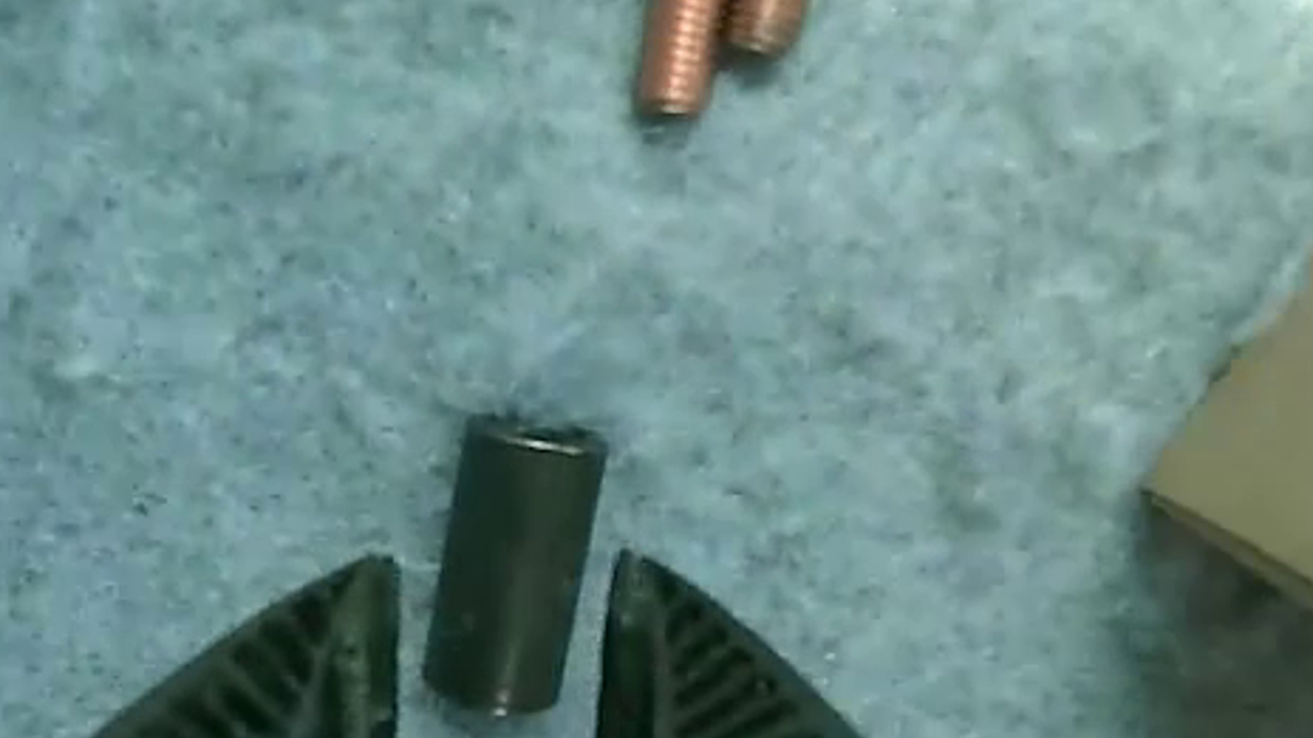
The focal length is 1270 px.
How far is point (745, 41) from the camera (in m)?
0.150
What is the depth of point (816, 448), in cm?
16.2
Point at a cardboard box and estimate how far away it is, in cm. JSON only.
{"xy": [1286, 462], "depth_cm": 13.9}
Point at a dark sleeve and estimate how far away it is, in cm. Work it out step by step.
Location: (516, 558)
Edge pixels: (486, 710), (538, 429)
Span in pixels = sqrt((538 - 486)^2 + (710 - 429)^2) = 286 px
Real span: about 3.5 cm
Depth = focal length * real span / span in pixels = 1270 * 3.5 / 286 = 15.5 cm
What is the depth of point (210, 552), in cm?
16.6
